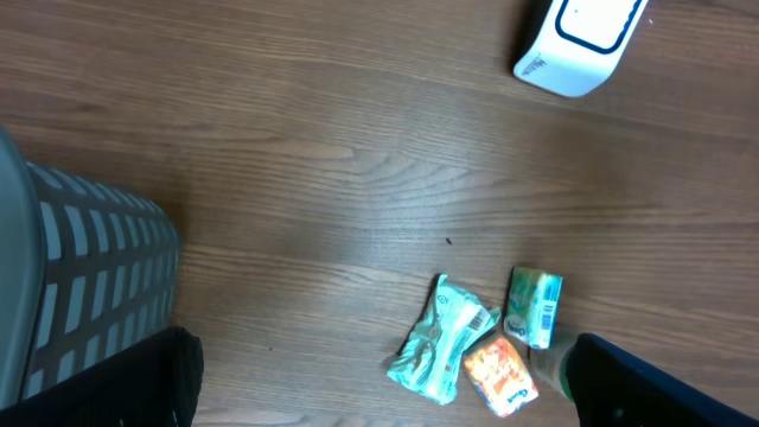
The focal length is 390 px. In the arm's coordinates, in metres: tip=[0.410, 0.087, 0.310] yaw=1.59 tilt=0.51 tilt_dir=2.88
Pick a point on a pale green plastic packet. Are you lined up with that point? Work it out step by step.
Pale green plastic packet: at (457, 319)
Going straight down, the gripper lands at: (334, 254)
Offset right in the image ~ 0.125 m
Offset up in the image ~ -0.064 m
Image right, in the arm's axes = (cos(yaw), sin(yaw)) = (cos(1.59), sin(1.59)) = (-0.019, 1.000)
Image up, in the arm's axes = (-sin(yaw), cos(yaw)) = (-1.000, -0.019)
Move = offset right * image right + offset up * image up = 0.125 * (-0.019, 1.000) + (-0.064) * (-1.000, -0.019) = (0.062, 0.126) m
New position = tip + move = (0.410, 0.087) + (0.062, 0.126) = (0.472, 0.213) m
Length of the move = sqrt(0.062**2 + 0.126**2) = 0.140 m
Lined up (within 0.02 m)? 0.140 >= 0.02, so no
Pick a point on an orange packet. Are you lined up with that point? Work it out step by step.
Orange packet: at (493, 365)
Going straight down, the gripper lands at: (334, 254)
Offset right in the image ~ 0.167 m
Offset up in the image ~ -0.115 m
Image right, in the arm's axes = (cos(yaw), sin(yaw)) = (cos(1.59), sin(1.59)) = (-0.019, 1.000)
Image up, in the arm's axes = (-sin(yaw), cos(yaw)) = (-1.000, -0.019)
Move = offset right * image right + offset up * image up = 0.167 * (-0.019, 1.000) + (-0.115) * (-1.000, -0.019) = (0.112, 0.169) m
New position = tip + move = (0.410, 0.087) + (0.112, 0.169) = (0.522, 0.256) m
Length of the move = sqrt(0.112**2 + 0.169**2) = 0.203 m
Lined up (within 0.02 m)? 0.203 >= 0.02, so no
